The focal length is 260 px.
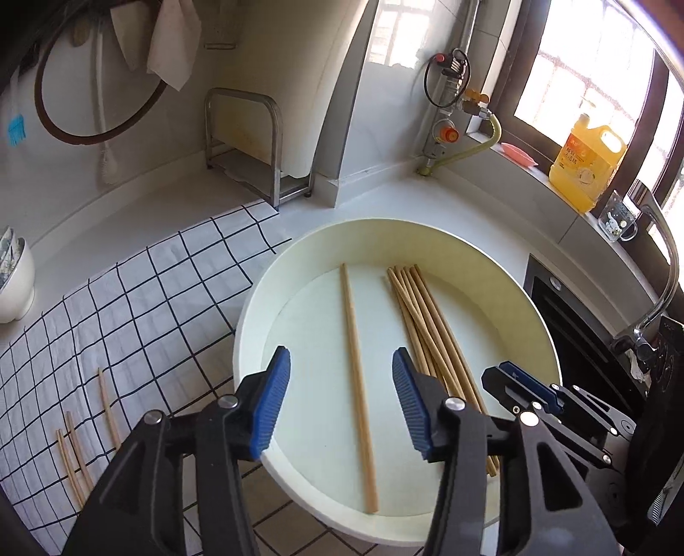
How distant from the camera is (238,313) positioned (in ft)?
0.818

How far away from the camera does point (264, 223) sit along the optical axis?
31.3 centimetres

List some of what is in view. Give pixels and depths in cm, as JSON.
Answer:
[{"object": "basin", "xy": [428, 231], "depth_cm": 27.0}, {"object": "checked cloth", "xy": [150, 300], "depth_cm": 23.5}, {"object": "single chopstick", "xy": [357, 381], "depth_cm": 20.6}]

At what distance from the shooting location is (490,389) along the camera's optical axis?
0.478ft

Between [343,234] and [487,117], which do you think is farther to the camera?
[487,117]

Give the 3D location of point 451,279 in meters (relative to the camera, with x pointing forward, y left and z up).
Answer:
(0.295, -0.133, 0.009)

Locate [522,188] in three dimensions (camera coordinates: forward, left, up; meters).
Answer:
(0.442, -0.398, 0.214)

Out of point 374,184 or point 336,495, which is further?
point 374,184

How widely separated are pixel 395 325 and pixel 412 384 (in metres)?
0.163

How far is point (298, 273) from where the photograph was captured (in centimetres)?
23.7

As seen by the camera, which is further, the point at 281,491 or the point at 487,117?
the point at 487,117

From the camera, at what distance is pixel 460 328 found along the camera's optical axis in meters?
0.261

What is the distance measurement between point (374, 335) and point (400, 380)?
0.440 ft

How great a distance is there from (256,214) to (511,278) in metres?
0.316

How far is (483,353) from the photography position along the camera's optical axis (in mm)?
245

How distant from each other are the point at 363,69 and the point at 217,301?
0.333 meters

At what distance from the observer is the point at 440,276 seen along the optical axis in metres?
0.300

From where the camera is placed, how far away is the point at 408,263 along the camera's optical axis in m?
0.296
